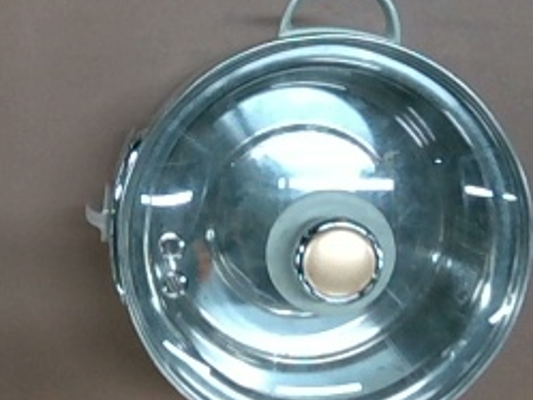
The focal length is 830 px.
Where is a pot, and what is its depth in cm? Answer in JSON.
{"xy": [313, 223], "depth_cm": 47.0}
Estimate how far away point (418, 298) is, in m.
0.571
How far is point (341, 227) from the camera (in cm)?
47.1
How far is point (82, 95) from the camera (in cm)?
59.7
